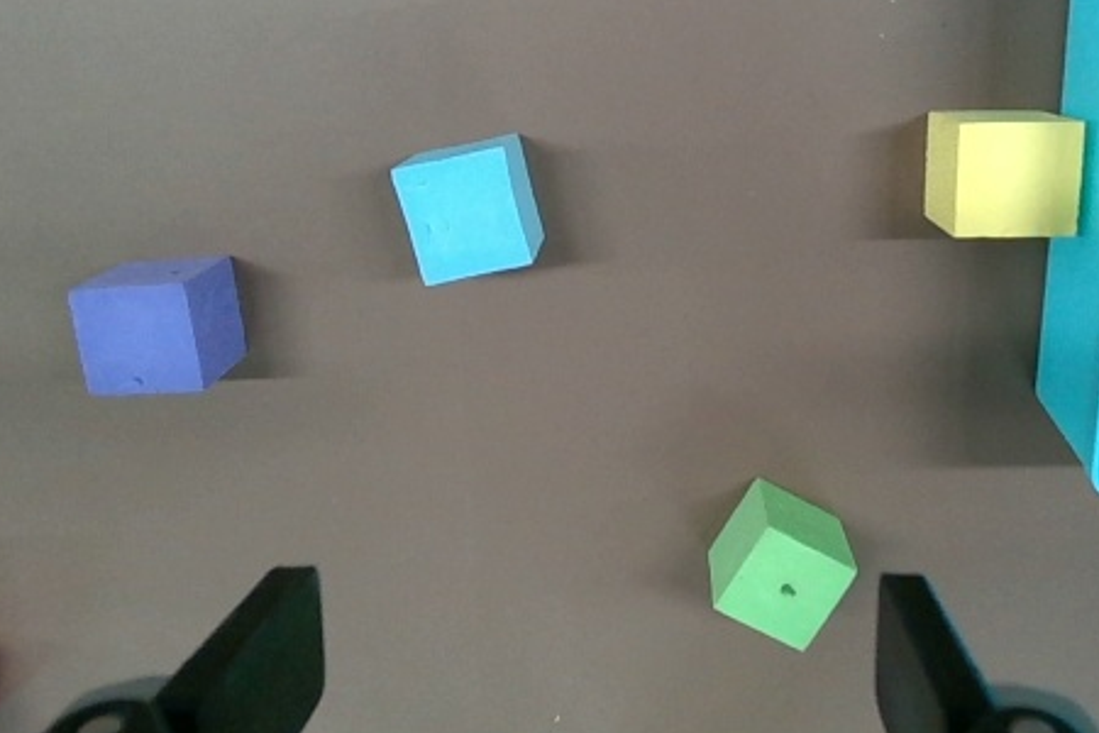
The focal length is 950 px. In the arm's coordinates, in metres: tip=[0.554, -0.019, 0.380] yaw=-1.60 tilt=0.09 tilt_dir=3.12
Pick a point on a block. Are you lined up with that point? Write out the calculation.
Block: pixel (780, 563)
Spot straight below the gripper: (644, 214)
Offset right in the image: about 0.074 m
Offset up in the image: about -0.190 m
Image right, in the arm's axes = (cos(yaw), sin(yaw)) = (cos(-1.60), sin(-1.60)) = (-0.029, -1.000)
Image up, in the arm's axes = (-sin(yaw), cos(yaw)) = (1.000, -0.029)
Move = offset right * image right + offset up * image up = 0.074 * (-0.029, -1.000) + (-0.190) * (1.000, -0.029) = (-0.192, -0.068) m
Goal = tip + move = (0.554, -0.019) + (-0.192, -0.068) = (0.362, -0.087) m
Distance to move = sqrt((-0.192)^2 + (-0.068)^2) = 0.204 m
Lined up (within 0.02 m)? 0.204 >= 0.02, so no
